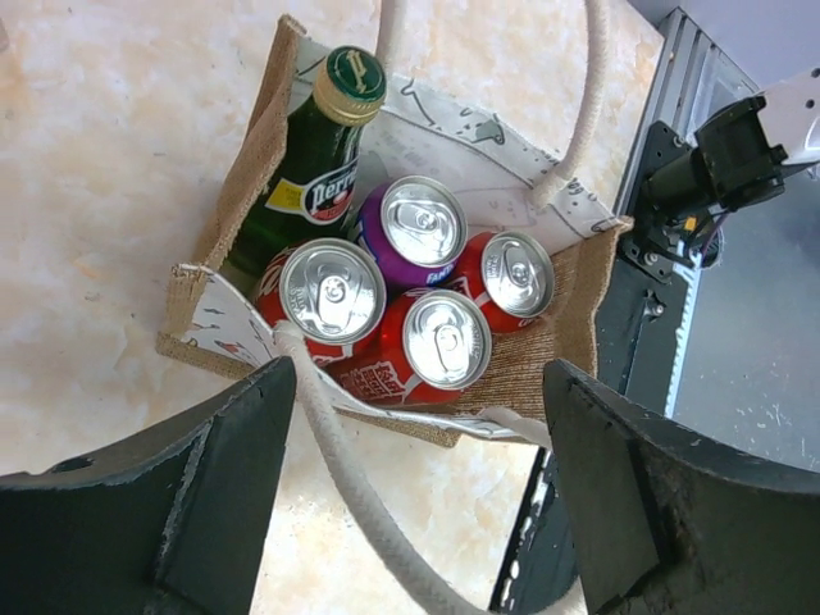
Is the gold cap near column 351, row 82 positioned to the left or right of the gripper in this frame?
Left
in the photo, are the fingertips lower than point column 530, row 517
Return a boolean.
False
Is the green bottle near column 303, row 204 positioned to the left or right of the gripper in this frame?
Left
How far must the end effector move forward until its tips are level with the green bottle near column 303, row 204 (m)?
0.114m
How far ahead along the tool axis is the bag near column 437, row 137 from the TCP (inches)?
6.5in
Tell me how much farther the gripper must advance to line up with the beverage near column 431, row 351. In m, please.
0.069m
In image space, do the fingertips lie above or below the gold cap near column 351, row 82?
Below
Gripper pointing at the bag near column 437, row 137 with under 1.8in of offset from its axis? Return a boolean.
True
